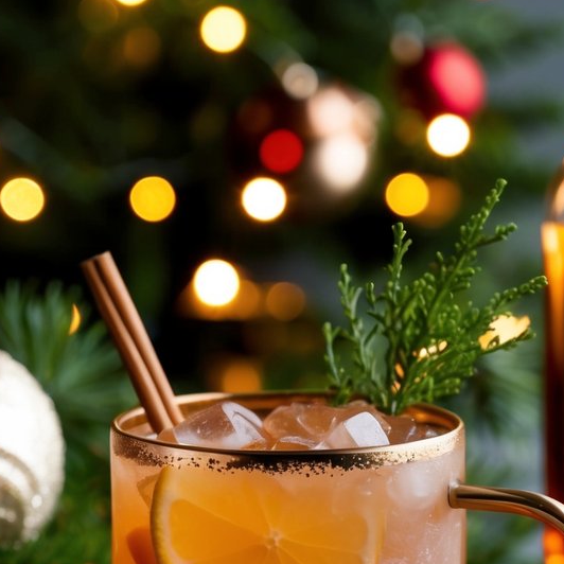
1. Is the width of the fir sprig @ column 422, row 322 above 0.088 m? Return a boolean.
False
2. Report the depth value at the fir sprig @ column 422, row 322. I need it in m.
0.691
